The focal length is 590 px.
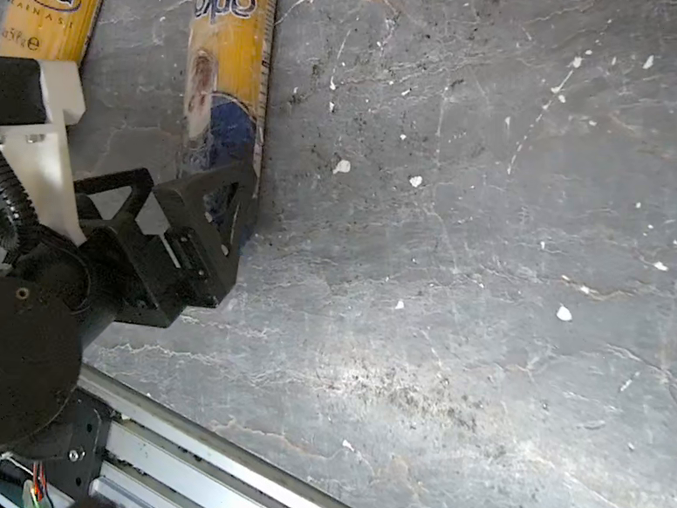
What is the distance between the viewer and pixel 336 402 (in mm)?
388

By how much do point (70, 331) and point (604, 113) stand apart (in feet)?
0.89

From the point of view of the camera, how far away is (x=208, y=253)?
0.33 m

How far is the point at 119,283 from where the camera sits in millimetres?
335

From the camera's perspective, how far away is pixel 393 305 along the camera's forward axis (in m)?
0.37

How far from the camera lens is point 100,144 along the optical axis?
19.03 inches

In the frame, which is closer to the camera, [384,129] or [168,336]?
[384,129]

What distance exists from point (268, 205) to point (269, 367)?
0.10m

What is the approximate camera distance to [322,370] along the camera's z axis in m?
0.39

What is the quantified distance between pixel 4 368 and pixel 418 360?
0.21 m

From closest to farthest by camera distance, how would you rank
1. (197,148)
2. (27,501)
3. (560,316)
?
(560,316)
(197,148)
(27,501)

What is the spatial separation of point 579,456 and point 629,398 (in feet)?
0.13

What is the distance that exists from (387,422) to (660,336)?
0.547 ft

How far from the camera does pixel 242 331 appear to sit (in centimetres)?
42.2

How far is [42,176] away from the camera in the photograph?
1.020 ft

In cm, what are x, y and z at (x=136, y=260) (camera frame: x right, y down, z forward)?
(-10.2, 0.1, 32.0)

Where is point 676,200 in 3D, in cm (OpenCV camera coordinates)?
(17.6, -2.6, 28.4)

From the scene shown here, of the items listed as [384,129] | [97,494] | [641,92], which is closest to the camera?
[641,92]

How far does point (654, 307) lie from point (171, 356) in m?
0.33

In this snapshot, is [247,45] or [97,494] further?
[97,494]

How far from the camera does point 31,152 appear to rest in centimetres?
30.7

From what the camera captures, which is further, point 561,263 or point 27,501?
point 27,501

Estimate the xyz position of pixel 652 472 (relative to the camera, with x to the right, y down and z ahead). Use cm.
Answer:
(16.4, 10.5, 29.9)
